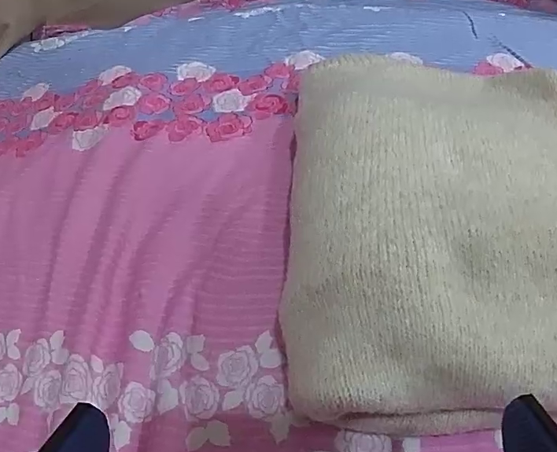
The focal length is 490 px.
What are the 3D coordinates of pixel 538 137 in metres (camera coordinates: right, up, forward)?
(0.145, 0.052, 0.243)

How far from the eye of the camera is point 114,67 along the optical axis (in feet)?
1.539

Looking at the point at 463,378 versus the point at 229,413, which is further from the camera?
the point at 229,413

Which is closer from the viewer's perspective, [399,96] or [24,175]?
[399,96]

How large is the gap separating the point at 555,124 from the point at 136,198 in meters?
0.277

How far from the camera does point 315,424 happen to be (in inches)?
8.39

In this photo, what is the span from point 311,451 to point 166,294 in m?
0.121

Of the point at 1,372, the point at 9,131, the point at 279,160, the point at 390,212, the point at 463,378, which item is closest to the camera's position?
the point at 463,378

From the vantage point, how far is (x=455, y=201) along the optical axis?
0.663 ft

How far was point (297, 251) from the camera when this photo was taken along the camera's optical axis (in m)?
0.219

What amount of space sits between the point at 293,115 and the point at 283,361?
209mm

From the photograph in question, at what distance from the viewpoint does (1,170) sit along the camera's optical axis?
0.377m

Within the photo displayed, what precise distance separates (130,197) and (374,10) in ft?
1.131

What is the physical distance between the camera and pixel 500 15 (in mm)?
472

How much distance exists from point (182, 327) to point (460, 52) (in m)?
0.367

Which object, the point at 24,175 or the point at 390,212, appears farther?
the point at 24,175

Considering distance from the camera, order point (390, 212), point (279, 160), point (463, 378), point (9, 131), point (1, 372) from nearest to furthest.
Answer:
point (463, 378)
point (390, 212)
point (1, 372)
point (279, 160)
point (9, 131)

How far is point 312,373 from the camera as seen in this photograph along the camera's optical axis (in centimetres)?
18.2

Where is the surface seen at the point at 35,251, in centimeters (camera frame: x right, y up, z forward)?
(-16.7, -1.5, 30.6)

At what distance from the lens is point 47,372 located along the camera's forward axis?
241 mm

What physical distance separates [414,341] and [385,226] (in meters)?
0.050

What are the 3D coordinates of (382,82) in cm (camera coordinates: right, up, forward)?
(6.7, 9.4, 30.3)

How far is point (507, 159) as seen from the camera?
0.228 meters
